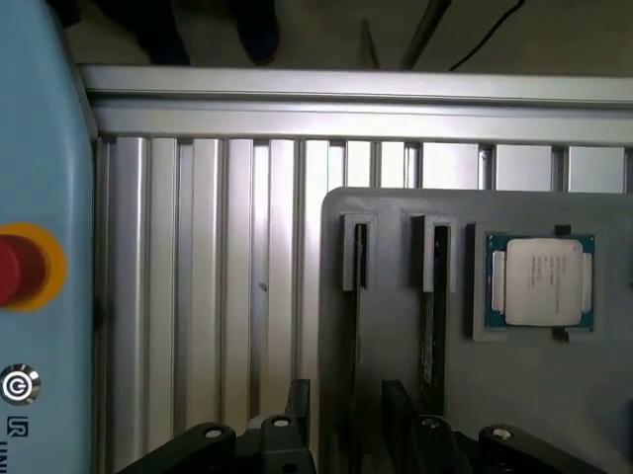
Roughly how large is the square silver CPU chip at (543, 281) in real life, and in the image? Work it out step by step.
Physical span ≈ 4.2 cm
Endpoints: (543, 238), (543, 325)
Apparent span = 325 − 238 = 87 px
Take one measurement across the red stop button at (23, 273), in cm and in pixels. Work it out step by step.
Physical span ≈ 2.4 cm
Endpoints: (23, 237), (23, 299)
Apparent span = 299 − 237 = 62 px
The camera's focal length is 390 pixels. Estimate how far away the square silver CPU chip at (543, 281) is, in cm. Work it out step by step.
Distance from the camera = focal length × physical span / apparent span = 390 × 4.2 / 87 = 18.8 cm
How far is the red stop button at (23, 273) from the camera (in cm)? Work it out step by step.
Distance from the camera = focal length × physical span / apparent span = 390 × 2.4 / 62 = 15.1 cm
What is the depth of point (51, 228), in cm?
16.2
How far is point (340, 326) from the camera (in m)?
0.199
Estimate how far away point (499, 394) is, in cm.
19.9
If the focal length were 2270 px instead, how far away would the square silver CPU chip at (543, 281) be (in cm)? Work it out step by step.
Distance from the camera = focal length × physical span / apparent span = 2270 × 4.2 / 87 = 109.6 cm
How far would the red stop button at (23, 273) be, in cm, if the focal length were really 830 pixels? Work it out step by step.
Distance from the camera = focal length × physical span / apparent span = 830 × 2.4 / 62 = 32.1 cm
